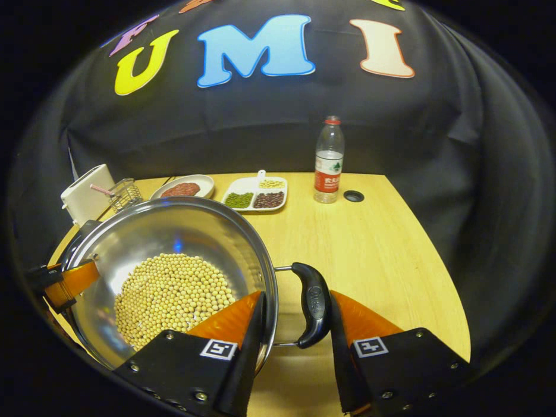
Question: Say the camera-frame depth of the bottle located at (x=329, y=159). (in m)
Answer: 0.389 meters from the camera.

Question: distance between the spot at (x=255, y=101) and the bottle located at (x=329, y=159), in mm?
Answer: About 304 millimeters.

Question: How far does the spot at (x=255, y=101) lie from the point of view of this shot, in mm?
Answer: It's roughly 470 millimeters from the lens.

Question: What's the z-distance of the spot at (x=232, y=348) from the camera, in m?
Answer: The depth is 0.059 meters.

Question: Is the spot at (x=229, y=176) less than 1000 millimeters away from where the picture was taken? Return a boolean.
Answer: True

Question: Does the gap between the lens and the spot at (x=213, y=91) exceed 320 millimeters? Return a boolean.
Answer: True

